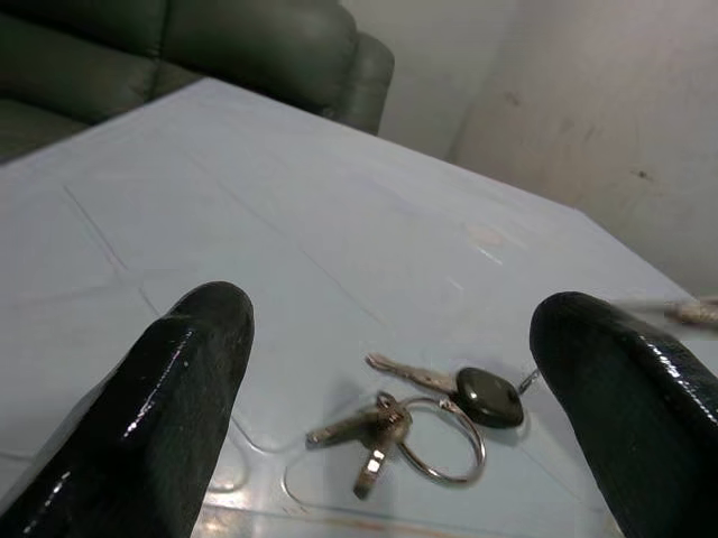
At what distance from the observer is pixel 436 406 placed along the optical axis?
0.210 meters

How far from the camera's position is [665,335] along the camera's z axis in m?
0.073

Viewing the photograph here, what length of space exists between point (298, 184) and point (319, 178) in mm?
43

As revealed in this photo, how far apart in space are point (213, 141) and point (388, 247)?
216 millimetres

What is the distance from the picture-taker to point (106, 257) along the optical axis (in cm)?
21.9

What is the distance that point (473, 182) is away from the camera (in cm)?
77.7

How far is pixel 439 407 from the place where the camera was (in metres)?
0.209

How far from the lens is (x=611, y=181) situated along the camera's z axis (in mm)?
966

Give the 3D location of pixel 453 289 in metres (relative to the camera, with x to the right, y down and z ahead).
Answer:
(0.066, 0.016, 0.339)

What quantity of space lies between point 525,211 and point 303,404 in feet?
2.117

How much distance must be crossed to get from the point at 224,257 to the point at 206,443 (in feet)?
0.642

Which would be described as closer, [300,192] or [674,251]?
[300,192]

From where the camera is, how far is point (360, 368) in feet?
0.703

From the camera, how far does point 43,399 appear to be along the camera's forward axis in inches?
5.58

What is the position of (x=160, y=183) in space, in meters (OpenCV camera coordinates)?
(-0.144, -0.060, 0.317)

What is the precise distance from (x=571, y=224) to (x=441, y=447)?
0.686 meters

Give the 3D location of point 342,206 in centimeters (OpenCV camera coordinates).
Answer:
(-2.0, -5.6, 41.4)

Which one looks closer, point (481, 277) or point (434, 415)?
point (434, 415)

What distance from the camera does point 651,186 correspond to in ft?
2.906

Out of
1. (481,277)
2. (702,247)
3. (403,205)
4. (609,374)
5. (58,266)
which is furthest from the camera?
(702,247)

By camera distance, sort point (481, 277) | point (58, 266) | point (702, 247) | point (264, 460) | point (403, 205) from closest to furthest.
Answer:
1. point (264, 460)
2. point (58, 266)
3. point (481, 277)
4. point (403, 205)
5. point (702, 247)

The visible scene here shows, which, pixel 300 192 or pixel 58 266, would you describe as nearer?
pixel 58 266

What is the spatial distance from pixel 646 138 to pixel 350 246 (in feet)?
2.805
